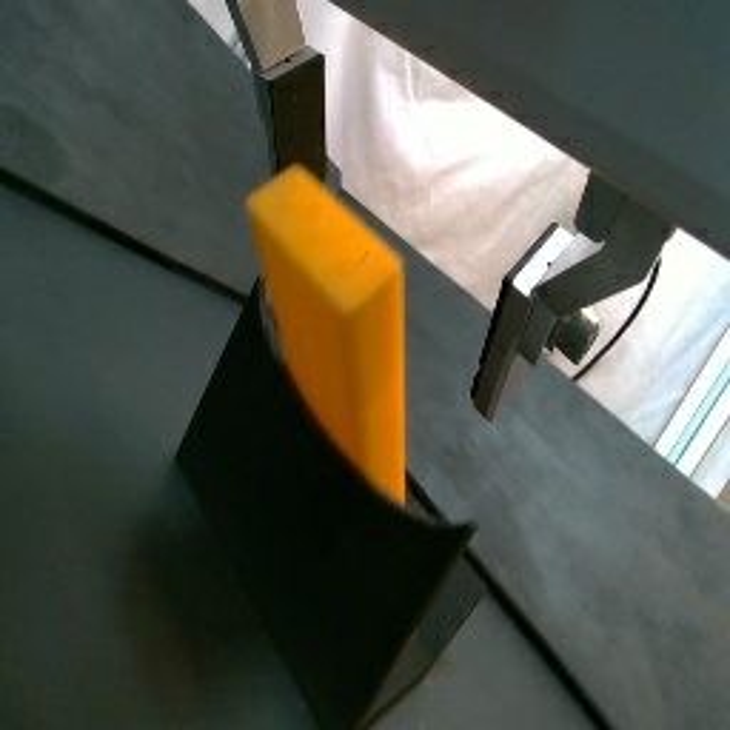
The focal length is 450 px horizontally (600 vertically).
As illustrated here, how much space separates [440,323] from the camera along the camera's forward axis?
49.4 centimetres

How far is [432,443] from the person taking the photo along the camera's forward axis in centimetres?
40.6

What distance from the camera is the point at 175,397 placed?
246mm

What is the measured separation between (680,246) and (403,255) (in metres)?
0.32

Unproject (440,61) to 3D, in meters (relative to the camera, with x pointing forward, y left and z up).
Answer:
(0.084, -0.016, 0.044)

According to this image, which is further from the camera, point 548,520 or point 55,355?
point 548,520

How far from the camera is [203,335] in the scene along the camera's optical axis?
34.3 cm

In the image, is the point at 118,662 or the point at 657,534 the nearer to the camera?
the point at 118,662

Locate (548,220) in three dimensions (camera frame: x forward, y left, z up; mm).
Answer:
(576, -249, 143)

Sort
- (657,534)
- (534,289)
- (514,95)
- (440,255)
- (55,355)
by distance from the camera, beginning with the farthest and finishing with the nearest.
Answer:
(440,255), (657,534), (55,355), (534,289), (514,95)

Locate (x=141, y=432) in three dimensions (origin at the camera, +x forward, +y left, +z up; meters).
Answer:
(0.203, 0.098, -0.022)

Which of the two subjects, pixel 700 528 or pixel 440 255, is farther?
pixel 440 255

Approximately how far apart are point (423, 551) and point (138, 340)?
0.668 feet

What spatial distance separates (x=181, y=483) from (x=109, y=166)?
0.25 m

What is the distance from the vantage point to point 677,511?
37.8cm

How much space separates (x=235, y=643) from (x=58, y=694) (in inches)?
2.24

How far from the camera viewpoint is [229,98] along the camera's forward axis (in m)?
0.47

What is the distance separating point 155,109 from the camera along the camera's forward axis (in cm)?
39.0

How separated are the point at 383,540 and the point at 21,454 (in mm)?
125

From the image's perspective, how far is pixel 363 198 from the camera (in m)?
0.70

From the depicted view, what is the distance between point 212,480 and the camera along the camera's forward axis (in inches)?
7.61

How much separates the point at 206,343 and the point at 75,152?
0.14m

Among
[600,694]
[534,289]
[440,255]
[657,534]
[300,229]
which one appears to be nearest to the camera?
[534,289]
